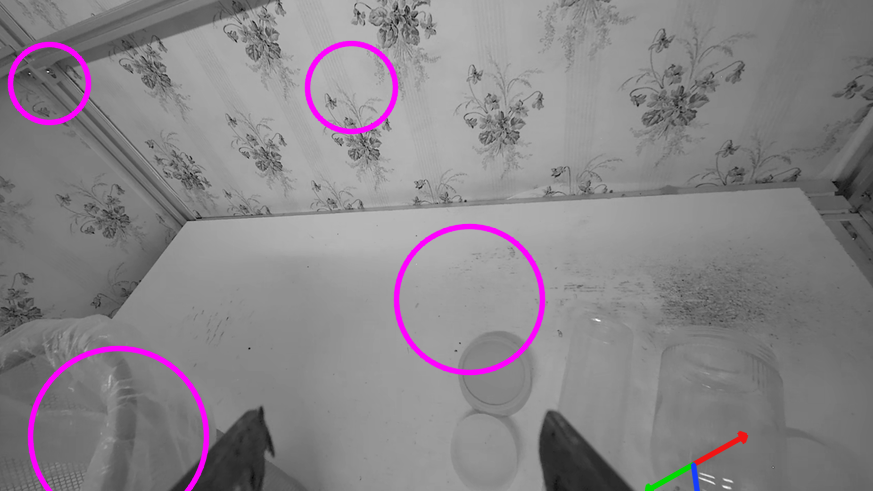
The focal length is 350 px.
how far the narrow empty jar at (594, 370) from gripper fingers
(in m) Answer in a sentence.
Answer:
The narrow empty jar at (594, 370) sits 0.362 meters from the gripper's fingertips.
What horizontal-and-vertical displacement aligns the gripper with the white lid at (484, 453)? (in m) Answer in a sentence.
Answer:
For a straight-on approach to the white lid at (484, 453), shift the end effector 0.085 meters to the right and 0.259 meters down.
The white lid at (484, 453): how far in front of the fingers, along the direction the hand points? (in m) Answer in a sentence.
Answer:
Along where the gripper points, the separation between its tips and the white lid at (484, 453) is 0.162 meters.
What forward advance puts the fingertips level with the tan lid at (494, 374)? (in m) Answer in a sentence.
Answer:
The forward offset of the tan lid at (494, 374) from the gripper's fingertips along the gripper's pointing direction is 0.225 meters.
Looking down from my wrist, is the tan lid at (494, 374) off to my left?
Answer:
No.
